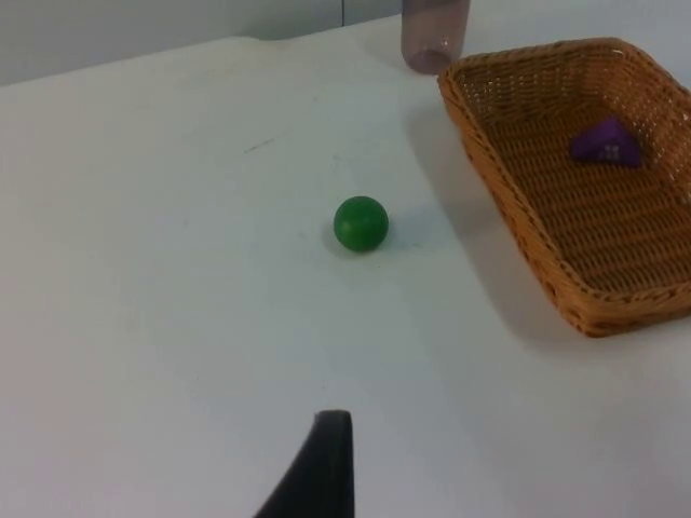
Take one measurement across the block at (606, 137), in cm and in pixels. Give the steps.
Real size ≈ 4.0 cm
Edge pixels: (604, 162), (608, 117)
Size in pixels = sqrt((608 - 604)^2 + (162 - 117)^2) = 45 px
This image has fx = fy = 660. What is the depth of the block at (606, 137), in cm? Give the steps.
Distance from the camera = focal length * real size / size in pixels = 660 * 4.0 / 45 = 58.7 cm
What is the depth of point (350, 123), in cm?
65.6
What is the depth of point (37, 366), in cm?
46.7
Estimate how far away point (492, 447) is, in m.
0.426
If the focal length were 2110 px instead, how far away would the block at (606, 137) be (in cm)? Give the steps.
Distance from the camera = focal length * real size / size in pixels = 2110 * 4.0 / 45 = 187.6 cm
